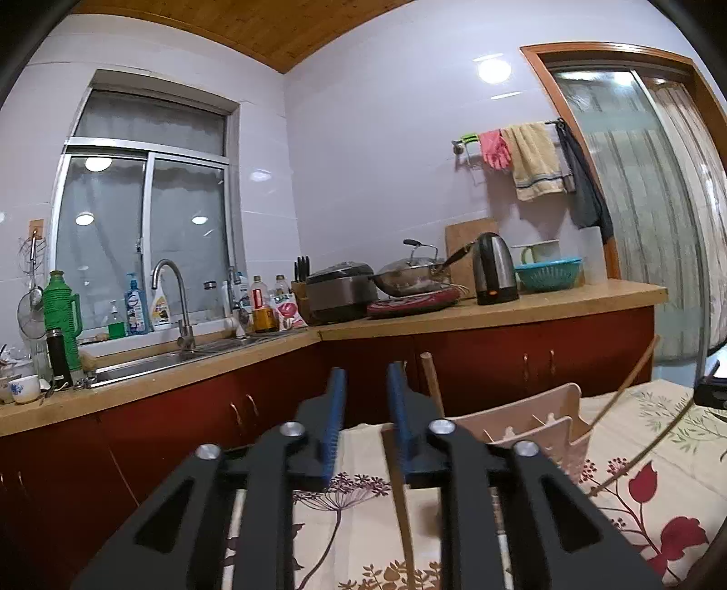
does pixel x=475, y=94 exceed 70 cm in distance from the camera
Yes
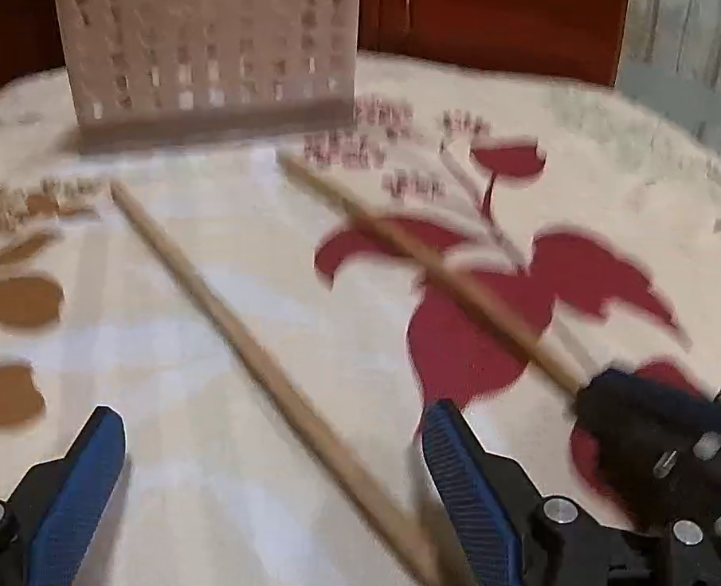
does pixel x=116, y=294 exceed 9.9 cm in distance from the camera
Yes
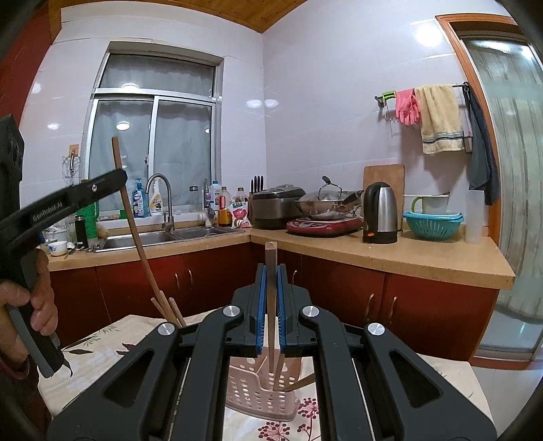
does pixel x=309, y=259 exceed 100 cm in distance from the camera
No
